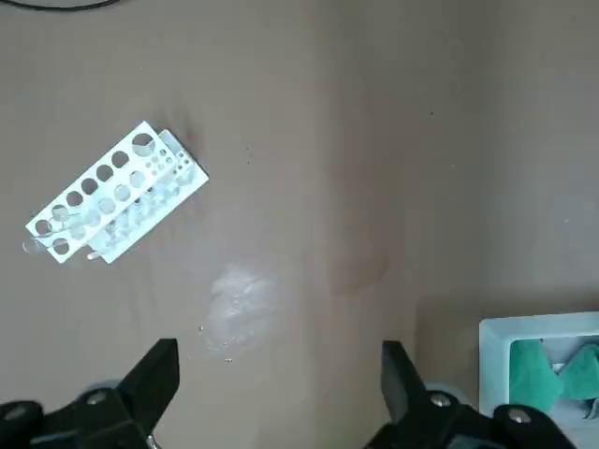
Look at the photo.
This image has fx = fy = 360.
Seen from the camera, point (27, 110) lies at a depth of 22in.
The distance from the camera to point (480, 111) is 22in.
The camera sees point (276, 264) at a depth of 24in.
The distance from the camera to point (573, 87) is 22in.
